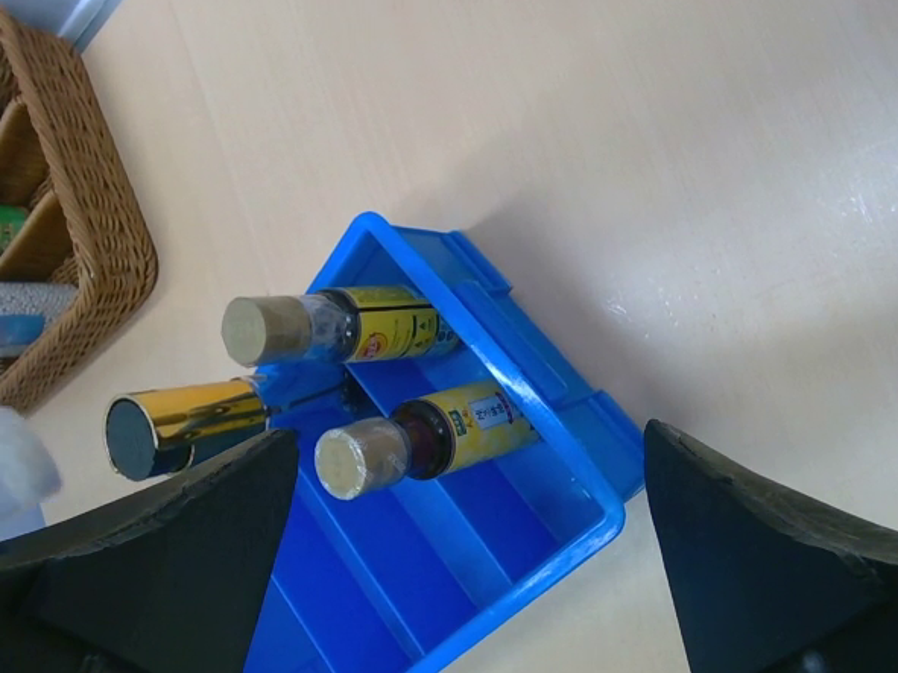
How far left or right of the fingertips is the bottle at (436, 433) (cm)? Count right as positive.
-1.7
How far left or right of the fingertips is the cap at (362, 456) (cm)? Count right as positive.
-4.2
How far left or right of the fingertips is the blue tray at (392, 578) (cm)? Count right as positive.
-5.4
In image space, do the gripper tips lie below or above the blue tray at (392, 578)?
above
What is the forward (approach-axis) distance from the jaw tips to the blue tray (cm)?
5.3
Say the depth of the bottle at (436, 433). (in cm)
26.2
